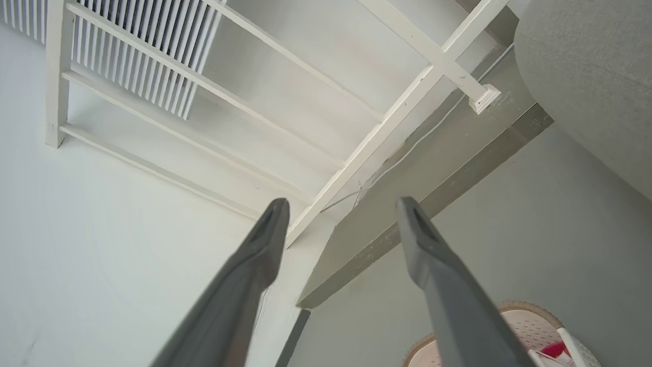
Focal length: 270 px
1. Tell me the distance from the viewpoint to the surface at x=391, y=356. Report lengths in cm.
Around 65.4 cm
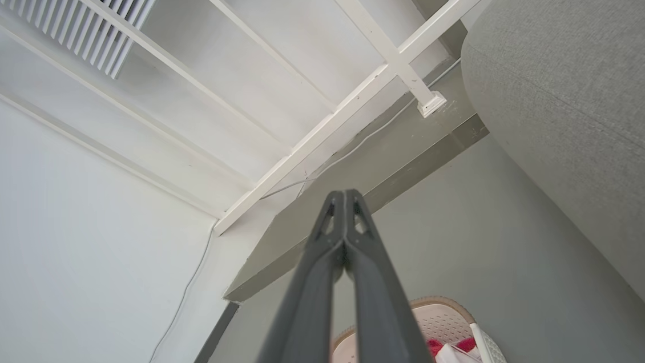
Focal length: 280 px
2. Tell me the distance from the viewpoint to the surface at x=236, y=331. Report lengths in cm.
Around 101.3 cm
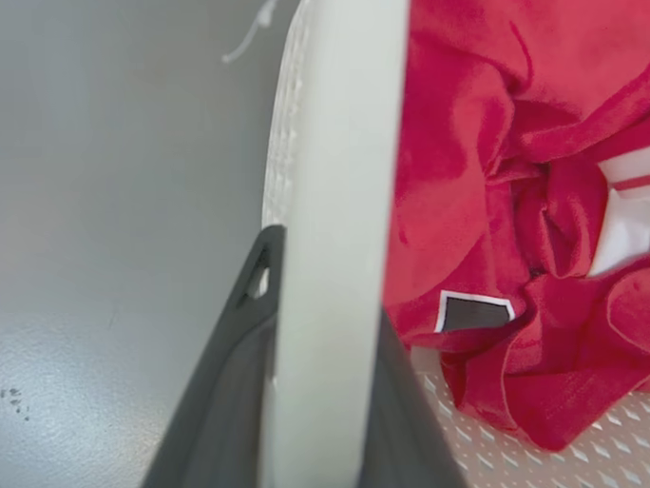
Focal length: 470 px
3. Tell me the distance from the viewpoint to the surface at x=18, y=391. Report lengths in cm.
Around 18.5 cm
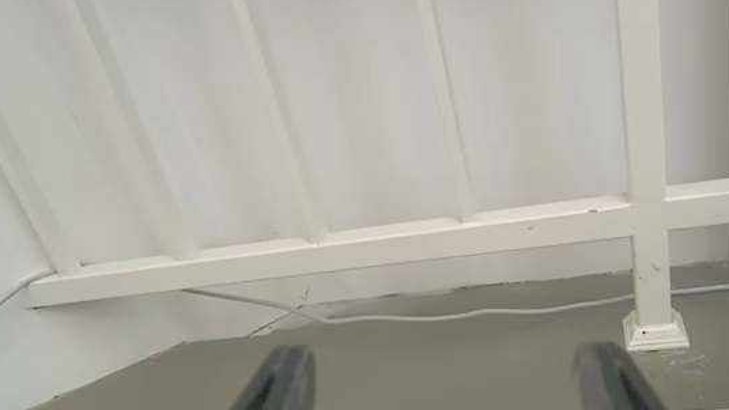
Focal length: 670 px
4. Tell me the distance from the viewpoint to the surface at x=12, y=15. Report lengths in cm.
Around 90.3 cm
